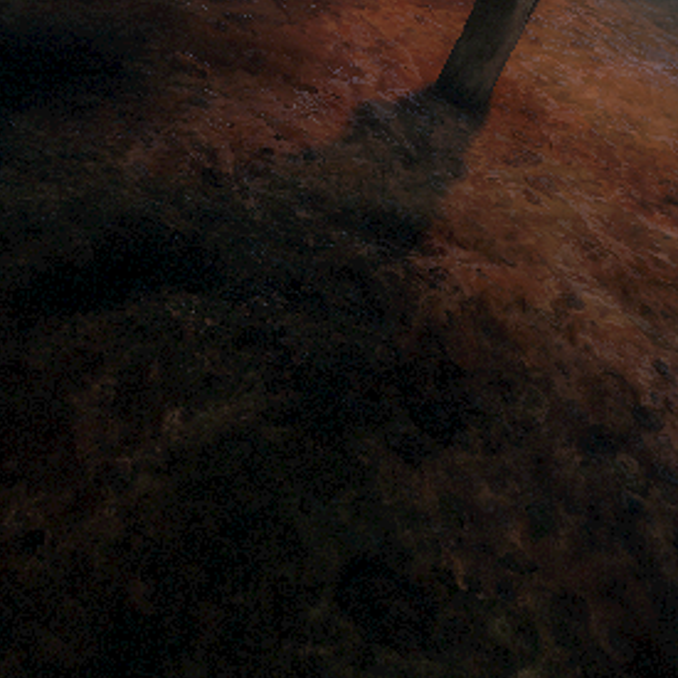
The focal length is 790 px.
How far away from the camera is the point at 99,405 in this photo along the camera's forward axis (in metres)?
2.50

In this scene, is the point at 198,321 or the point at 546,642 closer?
the point at 546,642

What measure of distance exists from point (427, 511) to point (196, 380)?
861mm

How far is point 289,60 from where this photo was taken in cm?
461

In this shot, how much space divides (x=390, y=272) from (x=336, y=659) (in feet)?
5.46

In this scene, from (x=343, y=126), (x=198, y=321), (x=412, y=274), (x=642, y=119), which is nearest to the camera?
(x=198, y=321)

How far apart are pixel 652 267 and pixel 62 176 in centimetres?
311

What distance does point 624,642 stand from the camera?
270 centimetres

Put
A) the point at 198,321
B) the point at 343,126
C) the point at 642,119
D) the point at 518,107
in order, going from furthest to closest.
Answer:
the point at 642,119, the point at 518,107, the point at 343,126, the point at 198,321

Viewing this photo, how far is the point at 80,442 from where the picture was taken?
93.7 inches

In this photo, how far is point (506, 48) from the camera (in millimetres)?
4635

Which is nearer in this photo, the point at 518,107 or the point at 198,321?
the point at 198,321

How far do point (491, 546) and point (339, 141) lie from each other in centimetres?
234

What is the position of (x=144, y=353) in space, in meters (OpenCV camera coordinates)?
(-0.65, 0.03, 2.65)

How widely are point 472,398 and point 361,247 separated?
0.87 m

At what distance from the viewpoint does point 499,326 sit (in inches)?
137

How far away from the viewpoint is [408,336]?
3.21 m

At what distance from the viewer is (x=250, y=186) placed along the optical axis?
367 cm

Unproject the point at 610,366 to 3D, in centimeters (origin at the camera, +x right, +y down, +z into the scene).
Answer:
(120, 9, 359)

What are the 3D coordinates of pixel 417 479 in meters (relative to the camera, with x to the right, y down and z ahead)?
(0.26, 0.44, 2.75)

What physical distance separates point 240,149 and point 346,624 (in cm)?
235

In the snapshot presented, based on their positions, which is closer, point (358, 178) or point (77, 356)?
point (77, 356)

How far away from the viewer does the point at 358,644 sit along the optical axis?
233 cm
